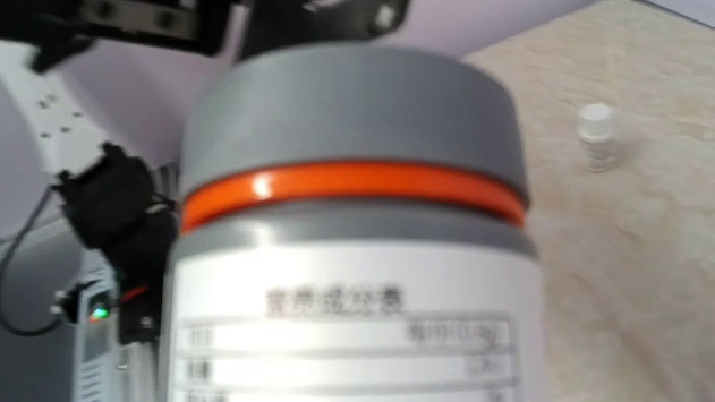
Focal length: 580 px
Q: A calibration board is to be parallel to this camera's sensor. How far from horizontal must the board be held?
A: 53 degrees
